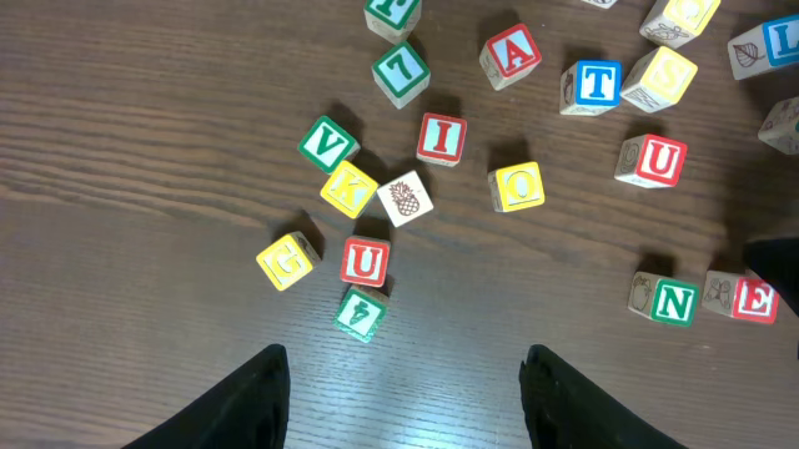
What is the camera-frame offset (left/right, up/down, forward/back) of the yellow-faced cube near x=351, y=187 relative to the pineapple-picture cube near x=403, y=195? 36 mm left, 5 mm up, 0 mm forward
relative to the yellow-faced cube near x=351, y=187, is the yellow cube near x=287, y=260 down or up in the photo down
